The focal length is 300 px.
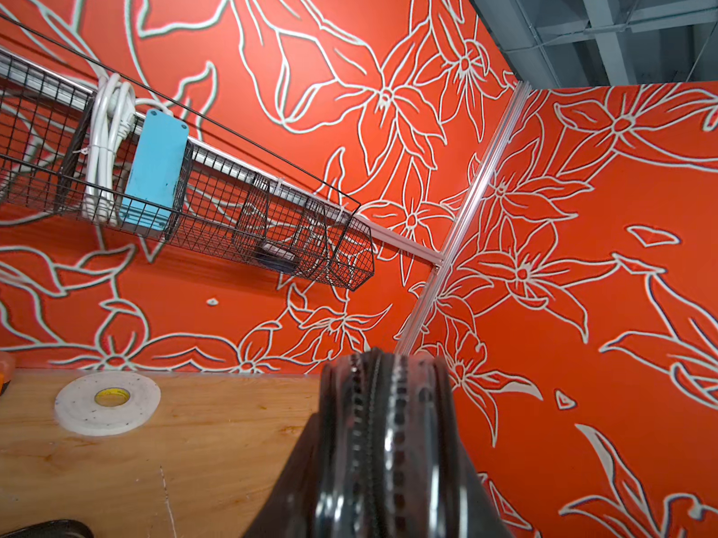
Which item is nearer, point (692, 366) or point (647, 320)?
point (692, 366)

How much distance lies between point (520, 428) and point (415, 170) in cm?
63.2

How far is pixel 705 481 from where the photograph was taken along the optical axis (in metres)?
0.445

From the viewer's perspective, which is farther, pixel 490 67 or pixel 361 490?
pixel 490 67

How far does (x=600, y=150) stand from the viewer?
2.180 feet

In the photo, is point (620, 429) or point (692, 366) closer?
point (692, 366)

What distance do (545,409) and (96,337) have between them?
0.866 m

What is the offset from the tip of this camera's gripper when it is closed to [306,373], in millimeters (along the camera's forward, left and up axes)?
(704, 141, -204)

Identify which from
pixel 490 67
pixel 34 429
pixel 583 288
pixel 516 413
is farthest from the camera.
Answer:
pixel 490 67

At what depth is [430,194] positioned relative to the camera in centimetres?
81.6

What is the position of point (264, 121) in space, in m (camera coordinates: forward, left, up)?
(0.527, 0.160, 0.237)

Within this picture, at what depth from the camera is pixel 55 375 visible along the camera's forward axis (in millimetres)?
512

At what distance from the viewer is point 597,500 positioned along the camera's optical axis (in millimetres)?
545

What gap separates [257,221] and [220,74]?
221 millimetres

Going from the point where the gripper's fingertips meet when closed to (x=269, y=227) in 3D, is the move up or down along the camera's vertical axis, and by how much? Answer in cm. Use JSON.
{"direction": "up", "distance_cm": 12.3}

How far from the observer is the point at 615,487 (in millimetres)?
529

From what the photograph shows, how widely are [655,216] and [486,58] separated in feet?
1.740

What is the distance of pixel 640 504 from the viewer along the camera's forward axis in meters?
0.499

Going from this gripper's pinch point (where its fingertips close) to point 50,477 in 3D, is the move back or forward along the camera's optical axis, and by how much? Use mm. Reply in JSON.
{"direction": "forward", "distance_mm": 294}

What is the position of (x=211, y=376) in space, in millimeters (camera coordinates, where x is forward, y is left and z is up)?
(643, 293, -202)

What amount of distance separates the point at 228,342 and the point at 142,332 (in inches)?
5.78

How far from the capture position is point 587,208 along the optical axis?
661 mm

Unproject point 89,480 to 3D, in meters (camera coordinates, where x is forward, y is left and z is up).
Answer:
(0.401, 0.321, -0.238)

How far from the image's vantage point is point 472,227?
89.4 centimetres

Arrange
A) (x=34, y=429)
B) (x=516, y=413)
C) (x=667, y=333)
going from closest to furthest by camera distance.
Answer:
1. (x=34, y=429)
2. (x=667, y=333)
3. (x=516, y=413)

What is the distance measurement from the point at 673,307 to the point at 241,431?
81.4 cm

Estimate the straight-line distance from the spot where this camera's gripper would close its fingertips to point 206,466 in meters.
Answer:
0.494
